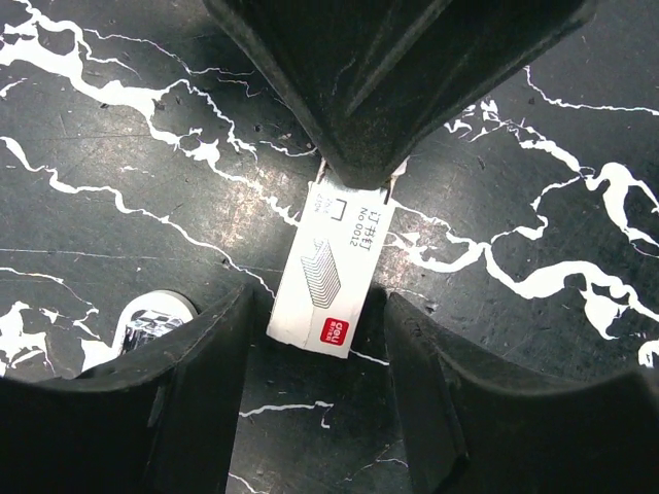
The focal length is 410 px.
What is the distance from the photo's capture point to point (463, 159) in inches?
6.04

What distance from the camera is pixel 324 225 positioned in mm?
134

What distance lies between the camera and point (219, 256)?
0.492 feet

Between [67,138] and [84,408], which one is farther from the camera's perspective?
[67,138]

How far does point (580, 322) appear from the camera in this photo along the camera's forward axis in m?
0.16

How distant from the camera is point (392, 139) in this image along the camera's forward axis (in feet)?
0.34

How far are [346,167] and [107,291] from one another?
101 millimetres

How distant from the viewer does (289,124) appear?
149 millimetres

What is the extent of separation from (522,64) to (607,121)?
108 mm

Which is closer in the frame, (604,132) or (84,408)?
(84,408)

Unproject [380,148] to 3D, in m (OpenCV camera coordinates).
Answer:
(0.016, -0.027, 0.108)

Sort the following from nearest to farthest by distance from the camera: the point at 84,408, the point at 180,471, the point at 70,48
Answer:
the point at 84,408, the point at 180,471, the point at 70,48

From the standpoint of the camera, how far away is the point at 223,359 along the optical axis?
105 mm

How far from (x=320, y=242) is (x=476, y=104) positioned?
0.08 metres

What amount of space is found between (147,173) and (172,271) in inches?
1.45

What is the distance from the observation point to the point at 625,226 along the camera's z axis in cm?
15.9

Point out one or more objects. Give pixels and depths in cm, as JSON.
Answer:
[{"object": "staple box", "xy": [335, 268], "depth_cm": 13.6}, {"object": "black marbled table", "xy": [535, 206], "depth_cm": 15.6}]

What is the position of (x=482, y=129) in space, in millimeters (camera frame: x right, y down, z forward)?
(61, -46, 153)
